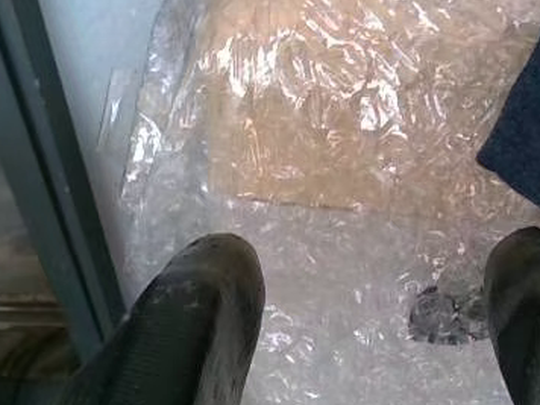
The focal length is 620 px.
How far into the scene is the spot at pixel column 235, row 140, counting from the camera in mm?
162 mm

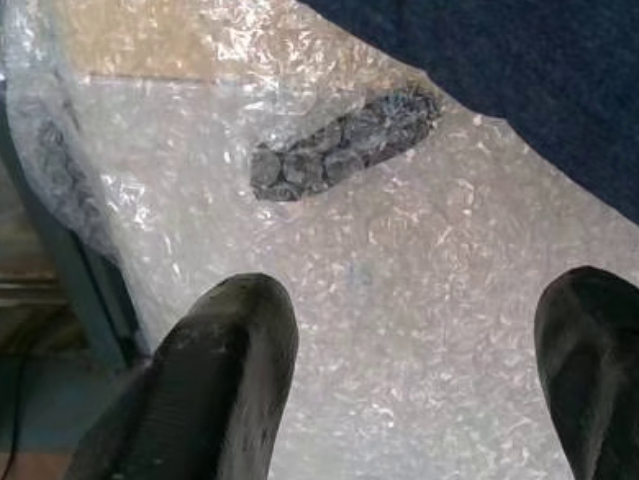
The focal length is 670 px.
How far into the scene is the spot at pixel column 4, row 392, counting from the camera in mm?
953 mm

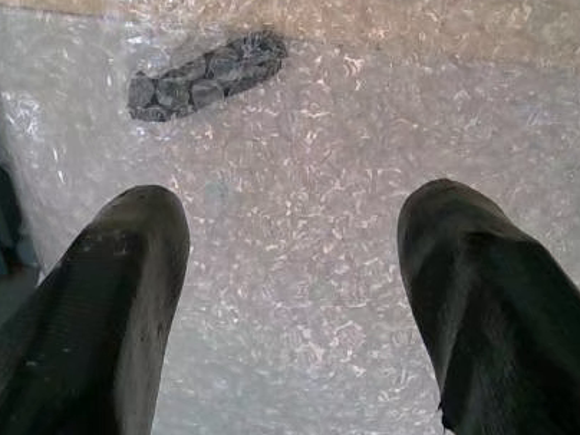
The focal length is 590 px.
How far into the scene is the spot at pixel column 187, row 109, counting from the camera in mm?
187 mm

